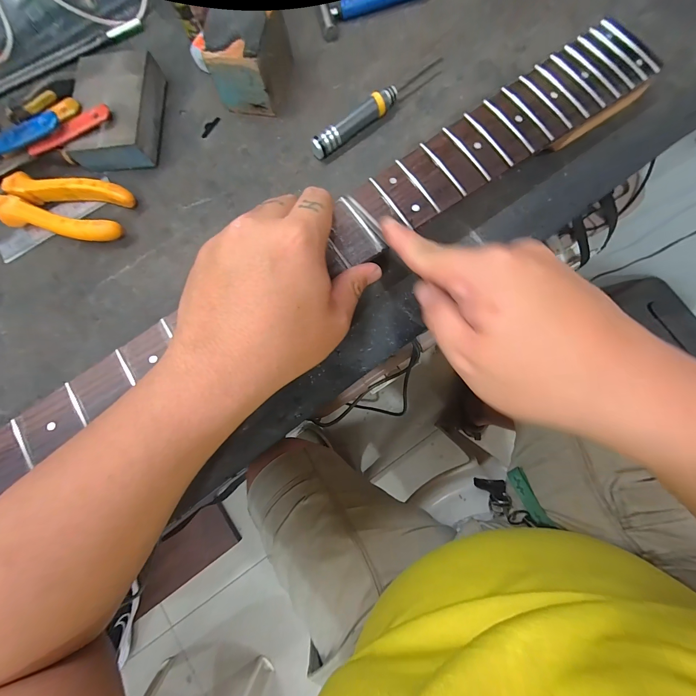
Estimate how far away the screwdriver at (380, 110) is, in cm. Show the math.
Edges: (313, 155), (441, 58)
Real size across the view ≈ 14.4 cm
Size in pixels = √((441 − 313)² + (155 − 58)²) = 161 px
Focal length ≈ 300 px
Depth = focal length × real size / size in pixels = 300 × 14.4 / 161 = 26.8 cm
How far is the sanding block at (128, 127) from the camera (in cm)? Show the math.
Edges: (115, 51), (115, 170)
Real size across the view ≈ 11.0 cm
Size in pixels = 170 − 51 = 119 px
Depth = focal length × real size / size in pixels = 300 × 11.0 / 119 = 27.7 cm
